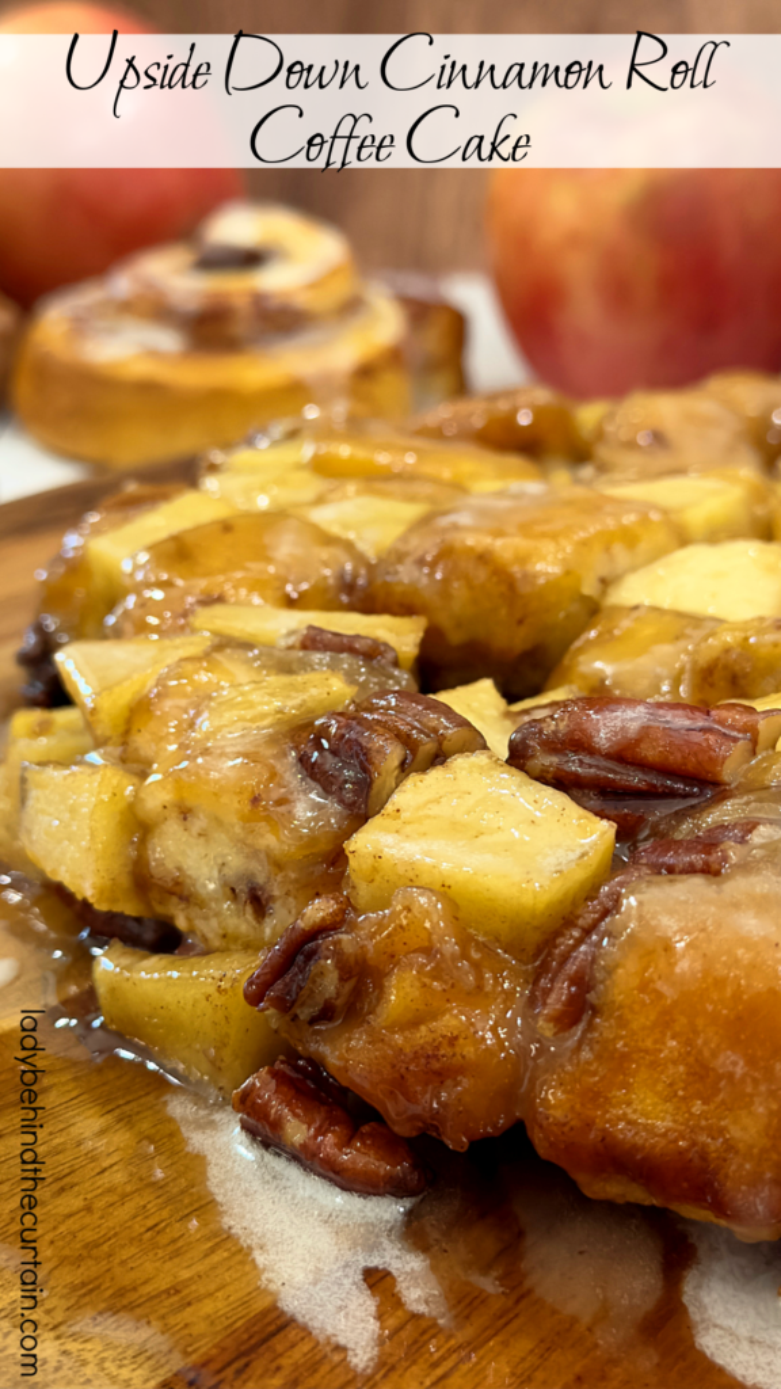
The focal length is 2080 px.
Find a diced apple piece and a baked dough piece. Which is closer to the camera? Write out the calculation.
Diced apple piece: pixel (484, 849), depth: about 18.2 cm
Baked dough piece: pixel (209, 342), depth: about 38.0 cm
Compare the depths: 18.2 < 38.0
Closer: diced apple piece
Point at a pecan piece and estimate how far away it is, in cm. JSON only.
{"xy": [635, 745], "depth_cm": 19.2}
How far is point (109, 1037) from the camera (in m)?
0.205
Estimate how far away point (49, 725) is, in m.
0.229
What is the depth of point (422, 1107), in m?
0.181
